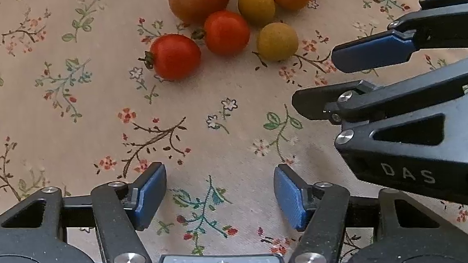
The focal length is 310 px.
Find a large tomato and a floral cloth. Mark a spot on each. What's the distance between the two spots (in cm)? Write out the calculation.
Large tomato: pixel (173, 57), depth ≈ 18.1 cm
Floral cloth: pixel (34, 91), depth ≈ 19.4 cm
Gap across the image ≈ 11.0 cm
Depth gap = 19.4 − 18.1 = 1.3 cm
Straight-line distance = √(gap across the image² + depth gap²) = √(11.0² + 1.3²) = 11.1 cm
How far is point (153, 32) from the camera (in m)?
0.21
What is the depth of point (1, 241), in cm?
5.4
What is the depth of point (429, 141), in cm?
7.8
